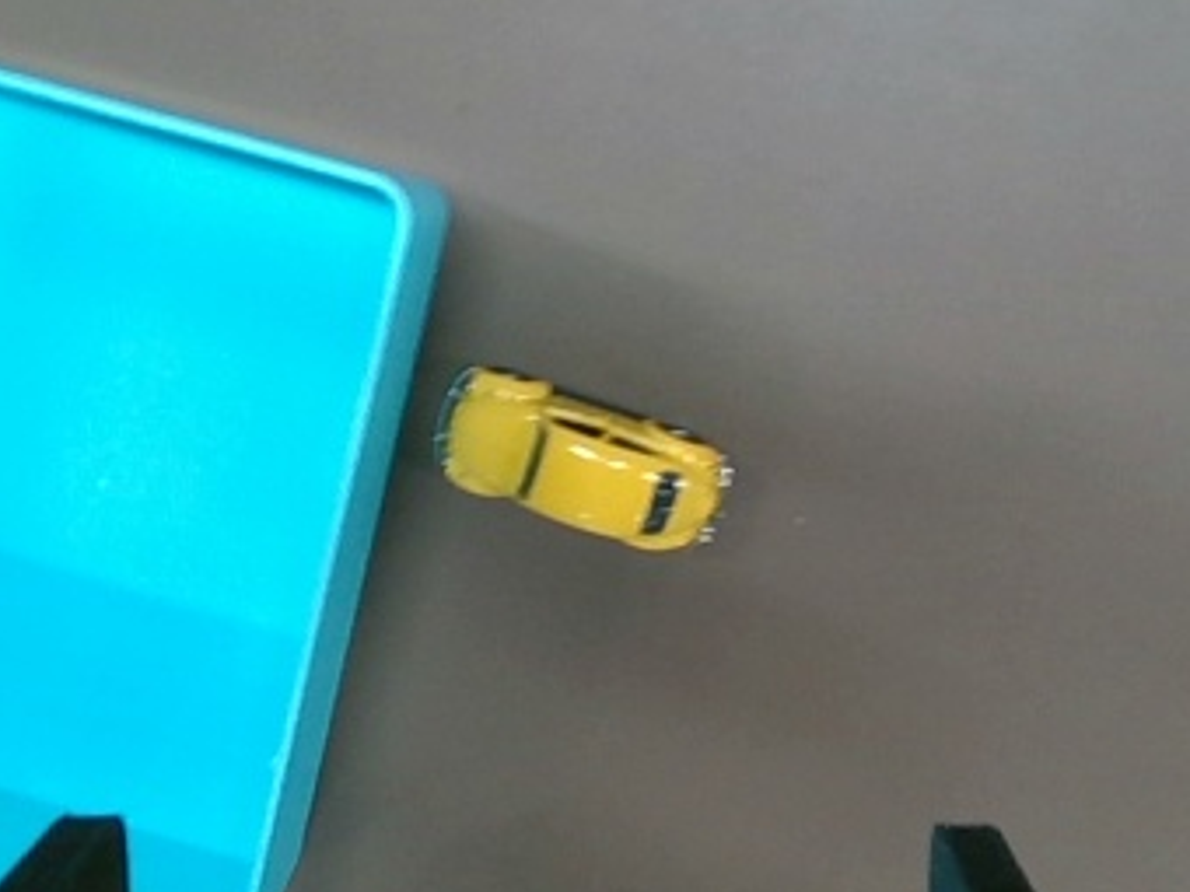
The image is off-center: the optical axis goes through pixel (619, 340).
[request] Write the position of the yellow beetle car relative to the camera as x, y, z, in cm, using the axes x forward, y left, z up.
[reply] (49.3, 0.8, -4.6)
